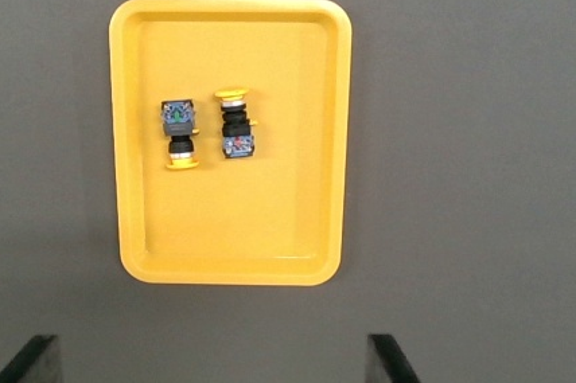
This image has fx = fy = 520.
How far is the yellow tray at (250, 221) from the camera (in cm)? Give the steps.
True size ≈ 26.3 cm
Edges: (115, 141), (345, 141)
Size in the image = 345 − 115 = 230 px
Depth = focal length × true size ÷ size in the image = 520 × 26.3 ÷ 230 = 59.5 cm
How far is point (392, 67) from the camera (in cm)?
59.7
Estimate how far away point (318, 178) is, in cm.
62.9
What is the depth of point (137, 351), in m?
0.691
